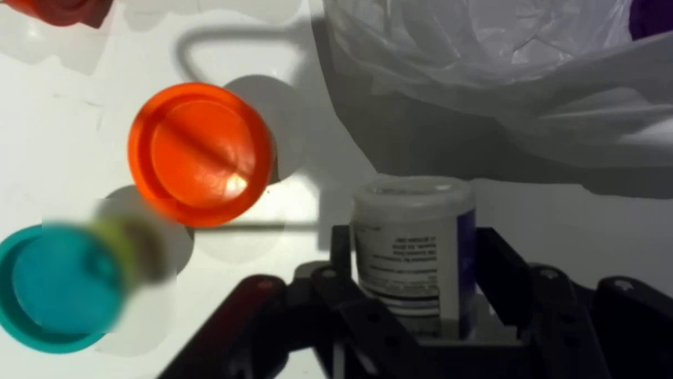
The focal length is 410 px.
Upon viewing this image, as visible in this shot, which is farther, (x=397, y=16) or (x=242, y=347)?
(x=397, y=16)

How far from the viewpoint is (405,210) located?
0.142 meters

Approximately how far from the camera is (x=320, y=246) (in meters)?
0.205

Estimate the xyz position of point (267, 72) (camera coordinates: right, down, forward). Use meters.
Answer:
(-0.033, -0.055, 0.193)

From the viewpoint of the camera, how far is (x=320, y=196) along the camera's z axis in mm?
201

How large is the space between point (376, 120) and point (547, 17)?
0.088 metres

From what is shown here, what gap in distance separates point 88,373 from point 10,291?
0.278 feet

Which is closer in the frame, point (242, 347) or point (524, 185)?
point (242, 347)

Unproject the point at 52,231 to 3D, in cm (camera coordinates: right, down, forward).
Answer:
(-10.5, 1.6, 15.2)

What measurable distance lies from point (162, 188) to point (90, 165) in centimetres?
7.8

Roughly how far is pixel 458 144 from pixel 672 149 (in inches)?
3.38

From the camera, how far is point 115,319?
0.520ft

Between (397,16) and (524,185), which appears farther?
(524,185)

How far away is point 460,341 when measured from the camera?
99mm

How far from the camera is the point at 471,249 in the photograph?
149mm

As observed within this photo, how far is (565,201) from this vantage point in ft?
0.656

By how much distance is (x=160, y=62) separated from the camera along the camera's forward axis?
0.194 meters
